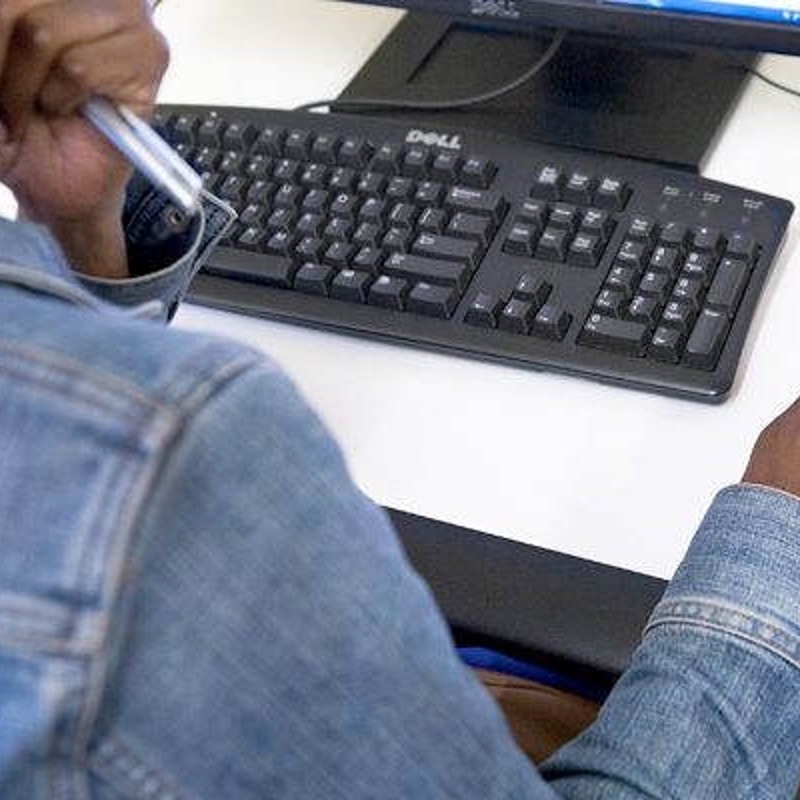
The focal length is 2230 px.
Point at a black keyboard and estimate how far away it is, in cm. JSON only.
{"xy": [481, 245], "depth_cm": 136.5}
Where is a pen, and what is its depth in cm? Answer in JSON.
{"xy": [147, 153], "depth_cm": 122.3}
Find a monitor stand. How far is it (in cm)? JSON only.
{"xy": [563, 93], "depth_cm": 150.2}
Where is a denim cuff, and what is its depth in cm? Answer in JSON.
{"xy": [771, 579], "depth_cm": 117.5}
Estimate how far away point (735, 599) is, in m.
1.168
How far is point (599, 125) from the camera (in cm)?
147.0
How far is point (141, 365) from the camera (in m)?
0.908
